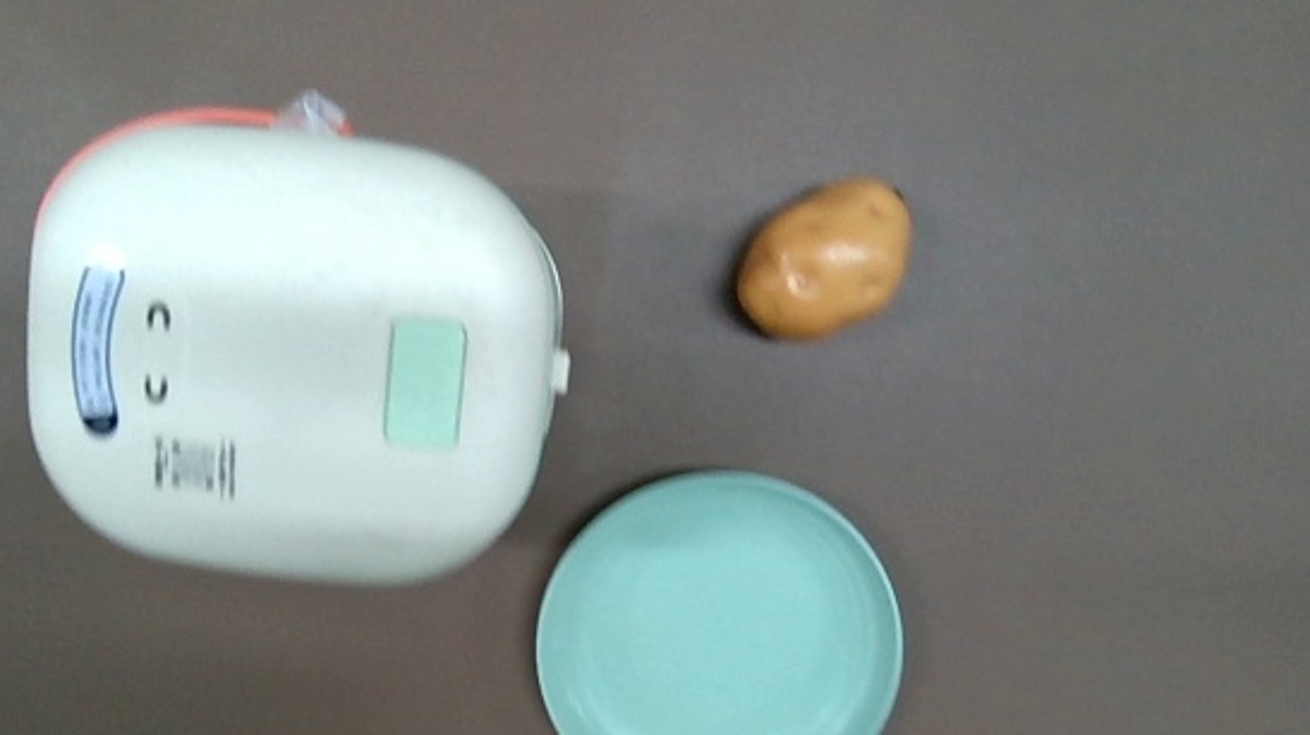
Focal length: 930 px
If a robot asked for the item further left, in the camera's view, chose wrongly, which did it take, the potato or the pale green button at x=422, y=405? the potato
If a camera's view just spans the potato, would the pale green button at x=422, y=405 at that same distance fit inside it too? yes
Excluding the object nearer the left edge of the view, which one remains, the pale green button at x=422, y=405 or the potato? the potato
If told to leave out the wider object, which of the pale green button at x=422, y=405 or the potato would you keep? the pale green button
